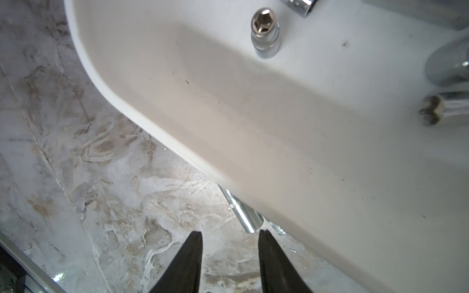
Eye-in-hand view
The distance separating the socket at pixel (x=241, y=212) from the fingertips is 28 millimetres.
